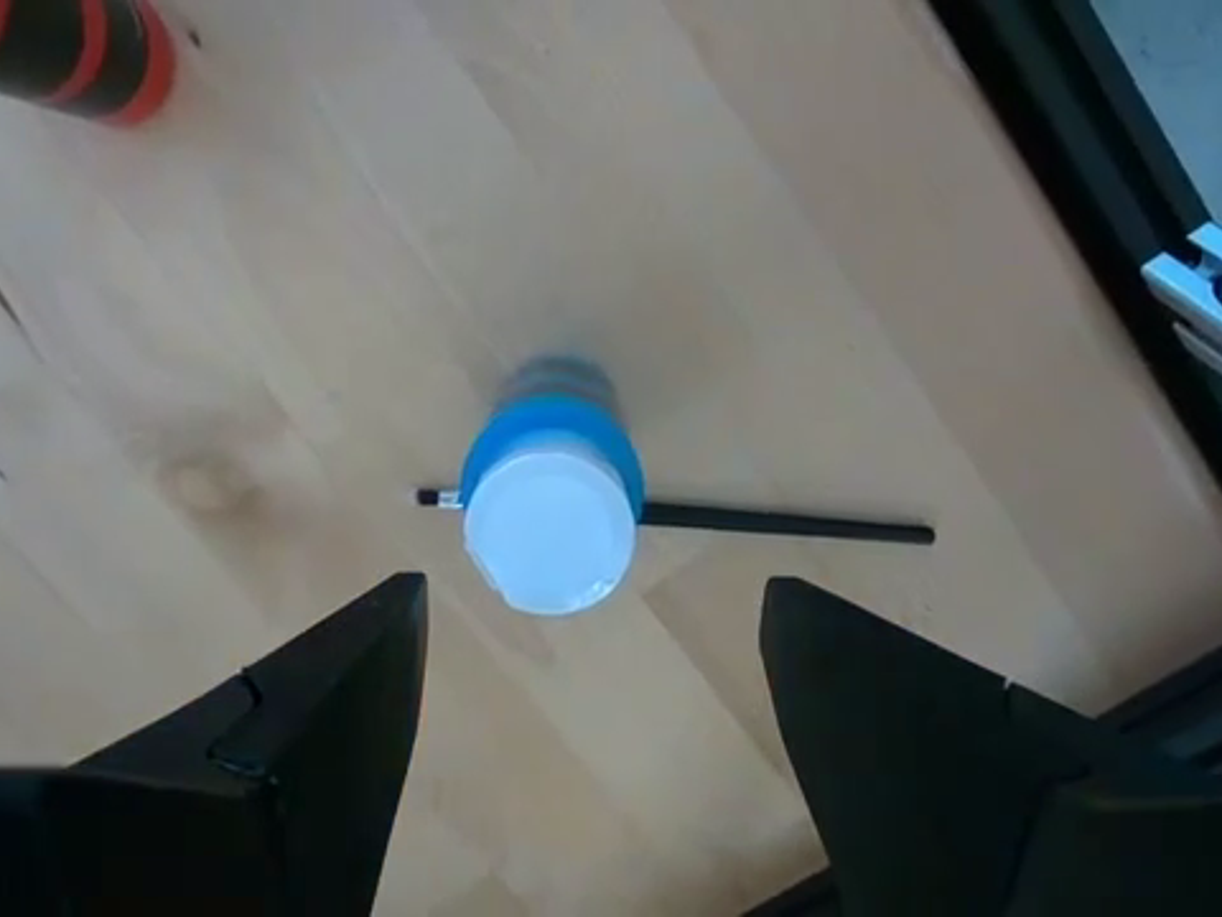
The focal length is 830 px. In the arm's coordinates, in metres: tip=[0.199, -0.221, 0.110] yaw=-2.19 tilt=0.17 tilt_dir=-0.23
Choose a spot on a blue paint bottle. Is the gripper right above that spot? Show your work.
Blue paint bottle: at (551, 490)
Where the gripper would land: (589, 565)
Gap right in the picture: about -0.007 m
Gap up in the picture: about 0.012 m
Picture right, in the arm's axes = (cos(yaw), sin(yaw)) = (cos(-2.19), sin(-2.19)) = (-0.580, -0.814)
Picture up, in the arm's axes = (-sin(yaw), cos(yaw)) = (0.814, -0.580)
Move = gap right * picture right + gap up * picture up = -0.007 * (-0.580, -0.814) + 0.012 * (0.814, -0.580) = (0.014, -0.001) m
New position = tip + move = (0.199, -0.221) + (0.014, -0.001) = (0.213, -0.222) m
Length of the move = sqrt(0.014^2 + (-0.001)^2) = 0.014 m
Lined up (within 0.02 m)? 0.014 < 0.02, so yes
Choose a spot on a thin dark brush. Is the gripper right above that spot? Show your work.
Thin dark brush: at (790, 531)
Where the gripper would land: (589, 565)
Gap right in the picture: about 0.057 m
Gap up in the picture: about -0.021 m, after correcting for the viewing angle (in raw pixels, the point is above the landing spot)
Picture right, in the arm's axes = (cos(yaw), sin(yaw)) = (cos(-2.19), sin(-2.19)) = (-0.580, -0.814)
Picture up, in the arm's axes = (-sin(yaw), cos(yaw)) = (0.814, -0.580)
Move = gap right * picture right + gap up * picture up = 0.057 * (-0.580, -0.814) + (-0.021) * (0.814, -0.580) = (-0.050, -0.034) m
New position = tip + move = (0.199, -0.221) + (-0.050, -0.034) = (0.149, -0.255) m
Length of the move = sqrt((-0.050)^2 + (-0.034)^2) = 0.060 m
Lined up (within 0.02 m)? 0.060 >= 0.02, so no
